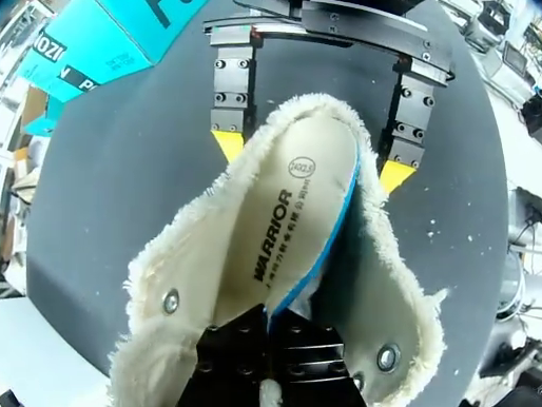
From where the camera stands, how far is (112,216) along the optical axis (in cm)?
18.2

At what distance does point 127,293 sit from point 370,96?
0.921 feet

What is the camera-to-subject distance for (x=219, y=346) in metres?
0.069

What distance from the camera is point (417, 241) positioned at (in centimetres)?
13.6

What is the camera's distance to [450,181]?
5.48 inches

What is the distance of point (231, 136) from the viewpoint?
0.403ft

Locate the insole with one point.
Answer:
(290, 221)

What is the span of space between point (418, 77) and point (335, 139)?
0.200 feet

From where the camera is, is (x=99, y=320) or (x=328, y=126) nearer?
(x=328, y=126)

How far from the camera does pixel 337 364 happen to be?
0.062 m

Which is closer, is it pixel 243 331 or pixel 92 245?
pixel 243 331

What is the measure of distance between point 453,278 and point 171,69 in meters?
0.350

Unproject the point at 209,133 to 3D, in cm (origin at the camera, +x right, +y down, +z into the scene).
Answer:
(-5.2, -6.1, 17.9)

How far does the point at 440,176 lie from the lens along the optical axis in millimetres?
142

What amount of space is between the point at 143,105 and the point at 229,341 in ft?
0.806

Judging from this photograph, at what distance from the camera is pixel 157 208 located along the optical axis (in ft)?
0.568

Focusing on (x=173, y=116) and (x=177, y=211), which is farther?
(x=173, y=116)

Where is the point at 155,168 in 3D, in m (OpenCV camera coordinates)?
(-0.104, -0.034, 0.182)
